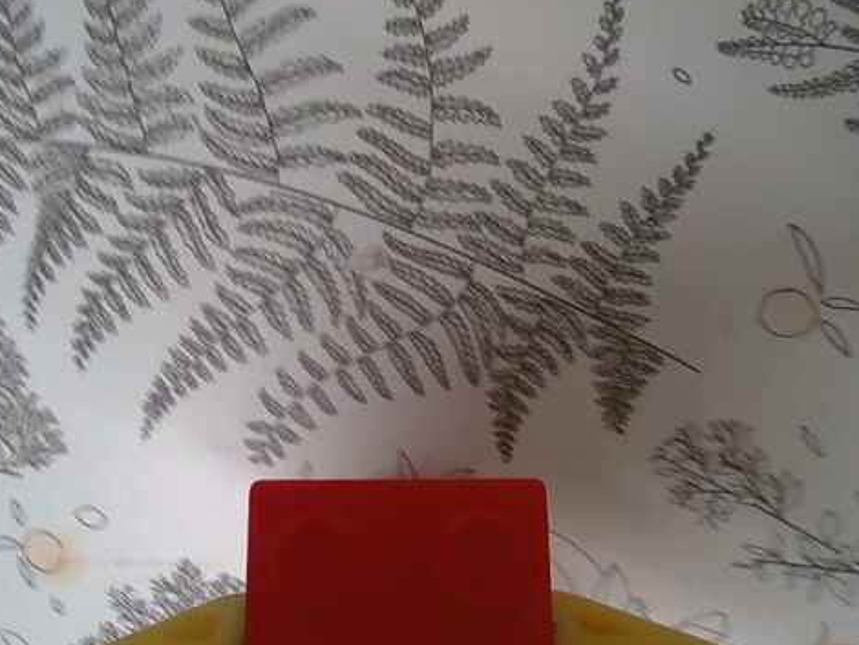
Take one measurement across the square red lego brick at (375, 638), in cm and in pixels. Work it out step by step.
Real size ~ 3.3 cm
Edge pixels: (245, 638), (552, 638)
Size in the image = 552 - 245 = 307 px
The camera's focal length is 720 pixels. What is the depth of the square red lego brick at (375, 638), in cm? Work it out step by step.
Depth = focal length * real size / size in the image = 720 * 3.3 / 307 = 7.7 cm
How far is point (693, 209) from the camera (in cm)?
11.3
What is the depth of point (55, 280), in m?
0.134
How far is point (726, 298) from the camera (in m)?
0.114
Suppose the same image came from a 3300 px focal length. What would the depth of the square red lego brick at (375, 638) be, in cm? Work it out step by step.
Depth = focal length * real size / size in the image = 3300 * 3.3 / 307 = 35.5 cm
